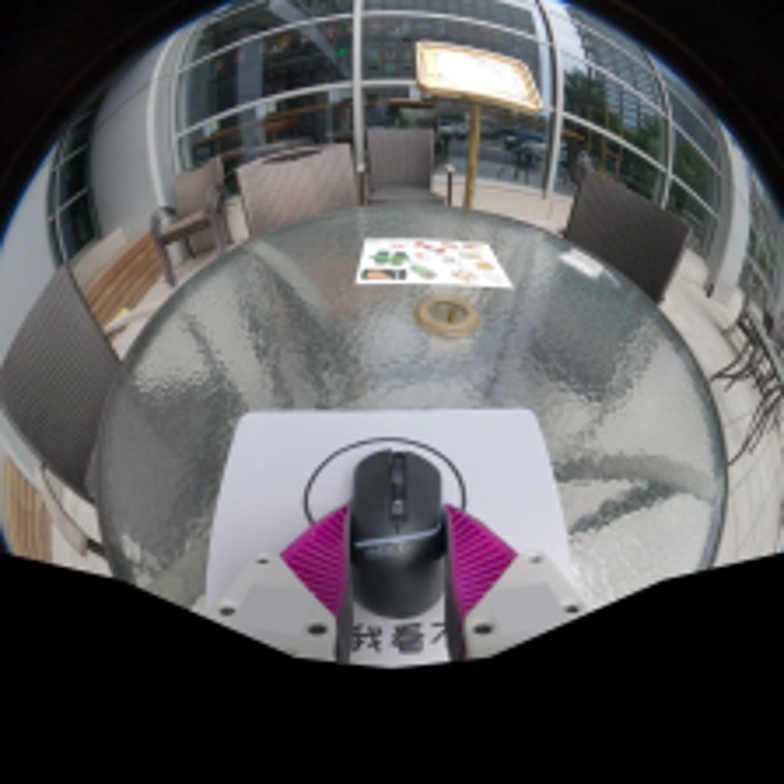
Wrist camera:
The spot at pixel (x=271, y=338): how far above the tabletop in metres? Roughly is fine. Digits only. 0.00
